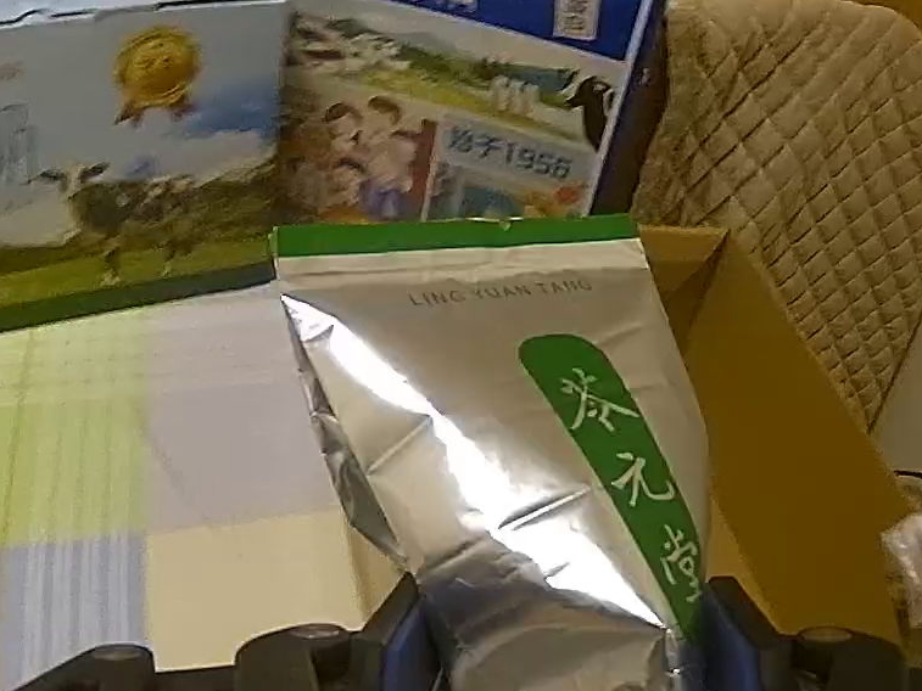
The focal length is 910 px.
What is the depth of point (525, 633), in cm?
12.8
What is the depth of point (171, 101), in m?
0.443
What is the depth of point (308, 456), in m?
0.481
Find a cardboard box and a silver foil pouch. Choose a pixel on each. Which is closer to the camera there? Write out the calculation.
Cardboard box: pixel (37, 135), depth ≈ 41.1 cm
Silver foil pouch: pixel (510, 426), depth ≈ 13.8 cm
Depths: 13.8 < 41.1
Answer: silver foil pouch
